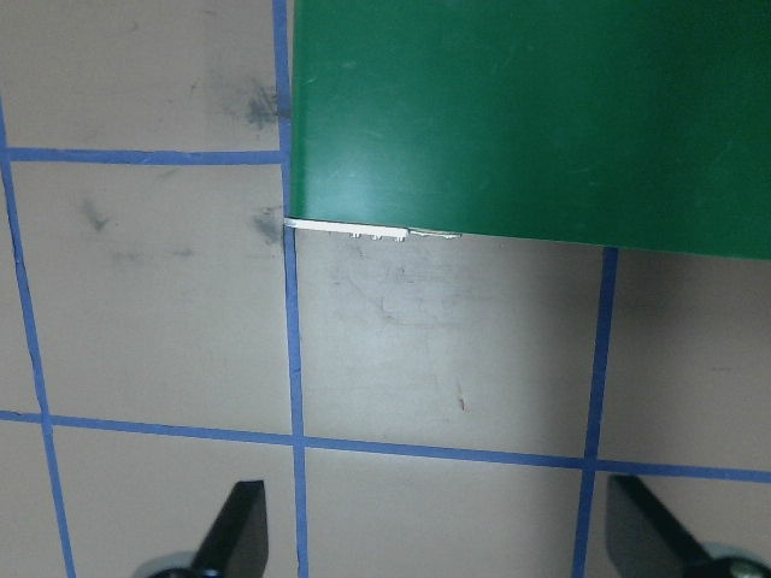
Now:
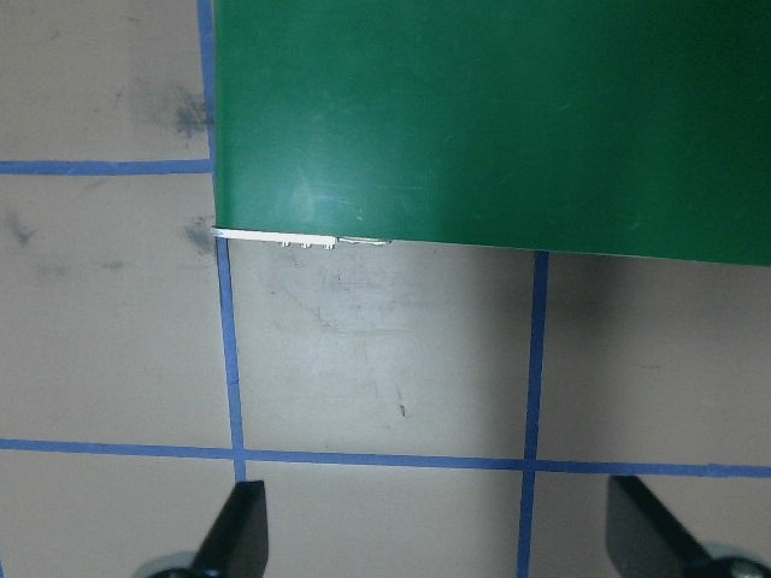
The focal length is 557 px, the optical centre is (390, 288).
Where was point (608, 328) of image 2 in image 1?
[678, 328]
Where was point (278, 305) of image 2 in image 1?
[342, 295]
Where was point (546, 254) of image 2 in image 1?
[614, 251]
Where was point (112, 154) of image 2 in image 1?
[185, 145]
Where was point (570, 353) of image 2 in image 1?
[636, 352]
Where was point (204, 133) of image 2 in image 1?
[275, 124]
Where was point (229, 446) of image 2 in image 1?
[289, 432]
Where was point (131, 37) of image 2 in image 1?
[207, 30]
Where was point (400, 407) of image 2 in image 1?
[459, 401]
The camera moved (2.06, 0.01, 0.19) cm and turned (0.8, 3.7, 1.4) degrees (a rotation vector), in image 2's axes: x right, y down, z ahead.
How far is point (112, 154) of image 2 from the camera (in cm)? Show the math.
Match in image 1: (185, 145)
Lens distortion: small
Corrected for the turn = (185, 145) rotated by (-0.8, -3.7, -1.4) degrees = (140, 155)
Parallax in x = 140 - 112 = 28 px
Pixels from centre = 140 - 390 = -250 px
Depth = (focal length * move right - pixels from centre * move ahead) / parallax = (557 * 2.06 - (-250) * 0.19) / 28 = (1147.42 - (-47.5)) / 28 = 1194.92 / 28 = 42.7 cm
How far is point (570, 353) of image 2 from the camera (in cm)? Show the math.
Match in image 1: (636, 352)
Lens distortion: small
Corrected for the turn = (636, 352) rotated by (-0.8, -3.7, -1.4) degrees = (596, 353)
Parallax in x = 596 - 570 = 26 px
Pixels from centre = 596 - 390 = 206 px
Depth = (focal length * move right - pixels from centre * move ahead) / parallax = (557 * 2.06 - 206 * 0.19) / 26 = (1147.42 - 39.14) / 26 = 1108.28 / 26 = 42.6 cm
